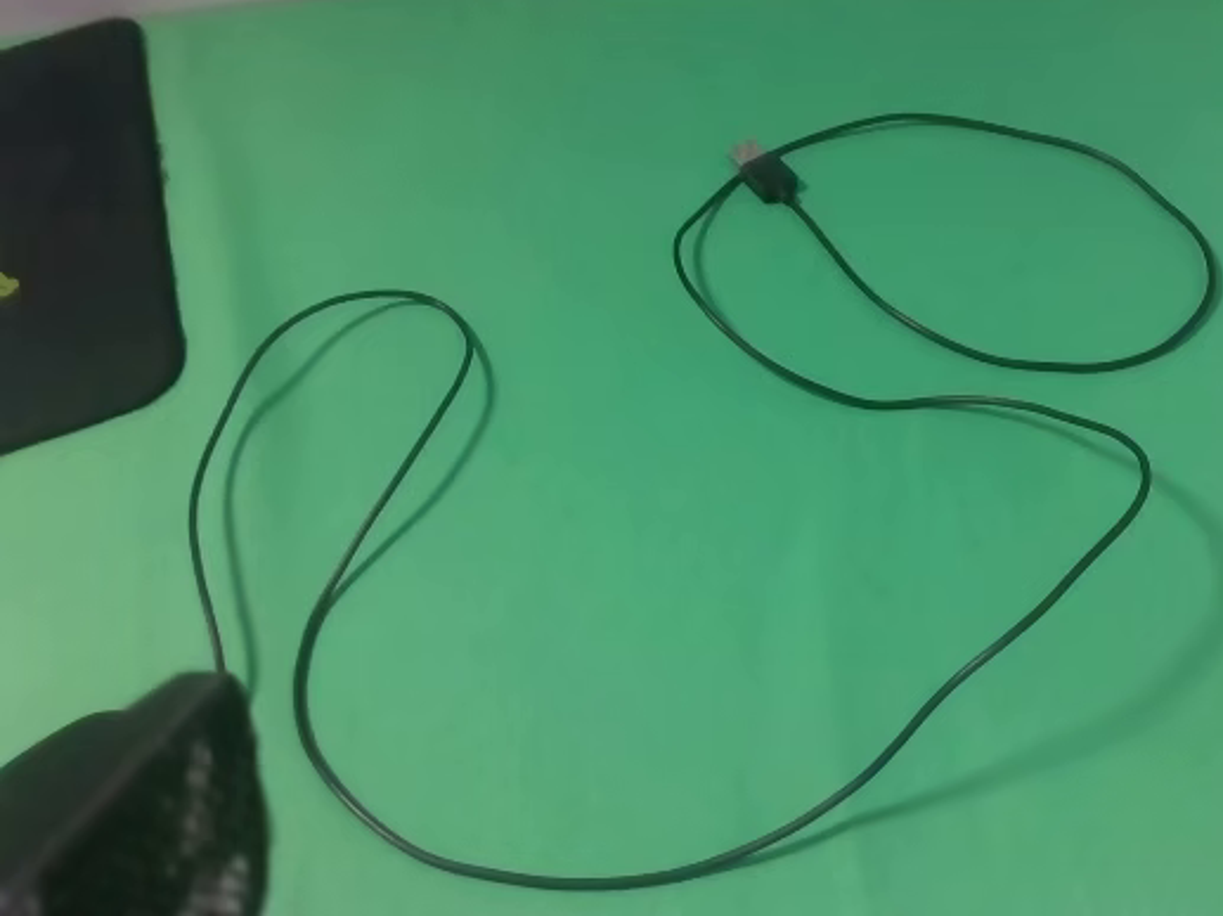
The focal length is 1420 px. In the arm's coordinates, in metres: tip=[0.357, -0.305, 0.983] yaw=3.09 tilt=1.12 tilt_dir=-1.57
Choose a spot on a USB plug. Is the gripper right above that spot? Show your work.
USB plug: at (758, 166)
Where the gripper would land: below the image
Error right in the image ≈ -0.027 m
Error up in the image ≈ 0.340 m
Image right, in the arm's axes = (cos(yaw), sin(yaw)) = (cos(3.09), sin(3.09)) = (-0.999, 0.052)
Image up, in the arm's axes = (-sin(yaw), cos(yaw)) = (-0.052, -0.999)
Move = error right * image right + error up * image up = -0.027 * (-0.999, 0.052) + 0.340 * (-0.052, -0.999) = (0.009, -0.341) m
Target = tip + move = (0.357, -0.305) + (0.009, -0.341) = (0.366, -0.646) m
Length of the move = sqrt(0.009^2 + (-0.341)^2) = 0.341 m
Lined up (within 0.02 m)? 0.341 >= 0.02, so no
